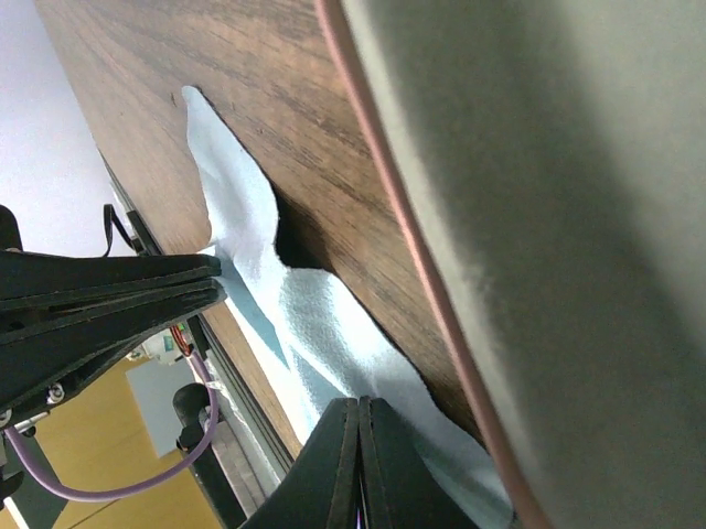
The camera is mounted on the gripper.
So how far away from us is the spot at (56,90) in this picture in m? 0.553
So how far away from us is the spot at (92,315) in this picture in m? 0.102
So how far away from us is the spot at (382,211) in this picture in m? 0.063
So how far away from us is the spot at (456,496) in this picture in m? 0.079
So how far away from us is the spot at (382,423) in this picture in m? 0.077
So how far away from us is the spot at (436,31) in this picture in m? 0.029
